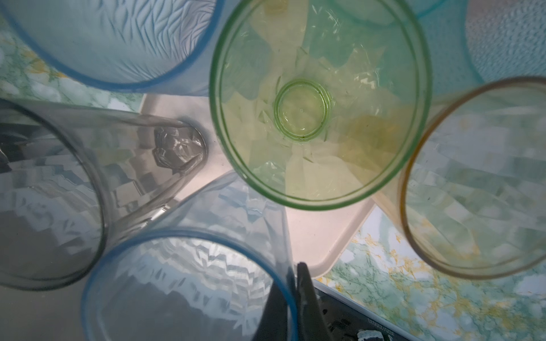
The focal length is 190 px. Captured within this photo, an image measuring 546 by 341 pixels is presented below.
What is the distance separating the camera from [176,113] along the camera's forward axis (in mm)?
208

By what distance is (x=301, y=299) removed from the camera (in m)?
0.069

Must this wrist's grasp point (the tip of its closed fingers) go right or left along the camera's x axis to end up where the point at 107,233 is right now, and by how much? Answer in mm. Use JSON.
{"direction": "left", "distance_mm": 79}

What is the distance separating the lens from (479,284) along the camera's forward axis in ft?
0.859

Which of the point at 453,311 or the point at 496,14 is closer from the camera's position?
the point at 496,14

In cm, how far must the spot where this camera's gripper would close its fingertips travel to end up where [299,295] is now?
2.5

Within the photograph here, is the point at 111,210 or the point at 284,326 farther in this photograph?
the point at 111,210

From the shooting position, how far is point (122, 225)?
93 millimetres

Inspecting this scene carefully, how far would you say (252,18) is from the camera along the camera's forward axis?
0.224 feet

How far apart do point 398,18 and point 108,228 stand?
5.51 inches

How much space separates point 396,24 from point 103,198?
0.429 ft

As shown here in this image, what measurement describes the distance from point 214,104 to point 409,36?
7.4 cm

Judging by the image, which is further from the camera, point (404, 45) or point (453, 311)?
point (453, 311)

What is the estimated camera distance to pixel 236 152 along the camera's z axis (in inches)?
3.07

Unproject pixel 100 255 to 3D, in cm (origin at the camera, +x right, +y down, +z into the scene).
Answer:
(-8.7, 3.9, 8.8)

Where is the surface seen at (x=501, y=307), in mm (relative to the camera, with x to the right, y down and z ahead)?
(304, 192, 272)

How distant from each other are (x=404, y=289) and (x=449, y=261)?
226mm

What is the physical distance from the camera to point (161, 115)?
8.22 inches

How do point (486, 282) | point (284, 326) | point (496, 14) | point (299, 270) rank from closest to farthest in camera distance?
point (284, 326), point (299, 270), point (496, 14), point (486, 282)

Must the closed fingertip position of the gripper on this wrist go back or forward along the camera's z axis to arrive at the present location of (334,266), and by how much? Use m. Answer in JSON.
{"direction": "forward", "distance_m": 0.159}

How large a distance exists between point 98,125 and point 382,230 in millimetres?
277

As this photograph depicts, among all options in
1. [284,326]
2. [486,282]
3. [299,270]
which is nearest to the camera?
[284,326]

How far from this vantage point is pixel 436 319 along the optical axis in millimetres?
275

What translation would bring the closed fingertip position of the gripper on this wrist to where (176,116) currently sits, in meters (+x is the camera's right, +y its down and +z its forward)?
(-0.121, -0.100, 0.114)

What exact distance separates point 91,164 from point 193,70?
0.056 meters

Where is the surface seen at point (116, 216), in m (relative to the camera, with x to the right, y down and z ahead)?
(-0.078, 0.022, 0.087)

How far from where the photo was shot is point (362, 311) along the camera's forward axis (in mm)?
271
